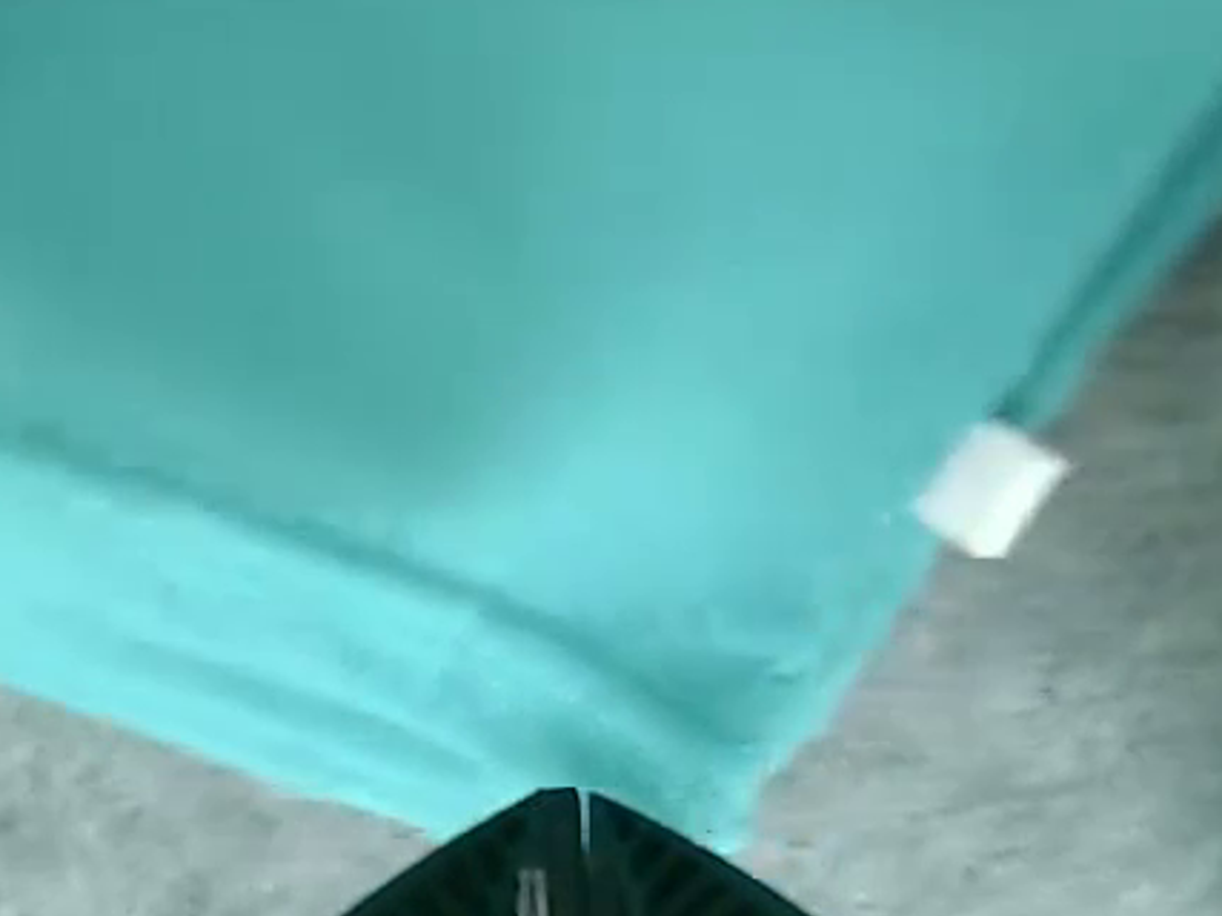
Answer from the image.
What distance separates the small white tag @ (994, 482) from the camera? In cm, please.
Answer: 16.5
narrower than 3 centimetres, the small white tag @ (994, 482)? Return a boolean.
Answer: True
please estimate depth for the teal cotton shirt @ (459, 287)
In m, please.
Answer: 0.149
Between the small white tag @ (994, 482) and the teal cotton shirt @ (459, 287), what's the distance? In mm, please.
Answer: 71
